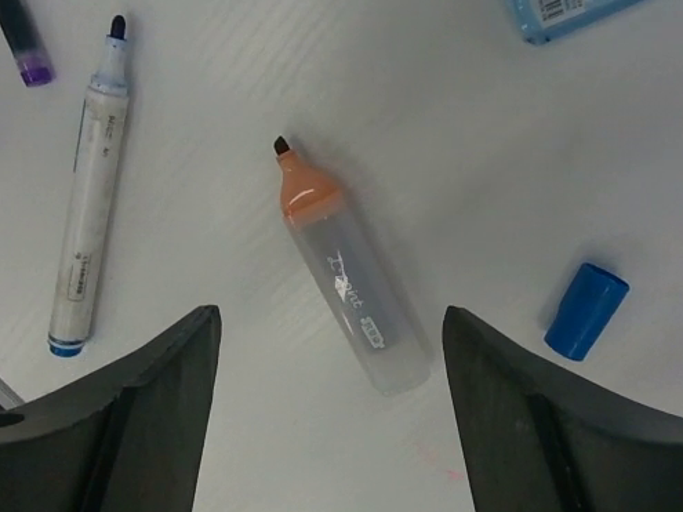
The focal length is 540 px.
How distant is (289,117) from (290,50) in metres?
0.023

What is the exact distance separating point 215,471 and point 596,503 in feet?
0.710

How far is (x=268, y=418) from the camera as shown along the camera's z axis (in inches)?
9.19

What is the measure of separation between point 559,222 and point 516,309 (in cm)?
3.5

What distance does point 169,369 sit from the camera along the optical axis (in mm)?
101

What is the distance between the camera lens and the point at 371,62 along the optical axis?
180 mm

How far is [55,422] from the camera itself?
0.223 ft

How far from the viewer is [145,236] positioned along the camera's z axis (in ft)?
0.708

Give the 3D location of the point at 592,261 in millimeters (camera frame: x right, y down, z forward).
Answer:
(87, 2, 188)

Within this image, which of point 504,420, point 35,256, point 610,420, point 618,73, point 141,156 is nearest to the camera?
point 610,420

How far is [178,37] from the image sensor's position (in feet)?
0.618

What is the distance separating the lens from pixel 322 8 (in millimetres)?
177

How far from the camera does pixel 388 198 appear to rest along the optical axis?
19.4cm

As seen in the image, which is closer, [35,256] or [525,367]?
[525,367]

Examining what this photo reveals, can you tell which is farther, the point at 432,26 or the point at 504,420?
the point at 432,26

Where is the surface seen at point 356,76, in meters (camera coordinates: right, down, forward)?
(0.005, -0.061, 0.182)

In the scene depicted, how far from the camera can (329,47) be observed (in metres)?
0.181

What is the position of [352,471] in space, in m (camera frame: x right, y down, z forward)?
(0.005, 0.093, 0.234)

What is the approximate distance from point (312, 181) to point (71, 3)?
0.110 meters

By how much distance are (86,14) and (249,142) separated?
0.246 feet

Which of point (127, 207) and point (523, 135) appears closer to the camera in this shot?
point (523, 135)

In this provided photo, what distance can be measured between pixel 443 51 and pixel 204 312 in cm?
11.2

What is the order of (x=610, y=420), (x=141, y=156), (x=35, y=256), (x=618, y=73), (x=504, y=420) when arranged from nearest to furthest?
(x=610, y=420), (x=504, y=420), (x=618, y=73), (x=141, y=156), (x=35, y=256)
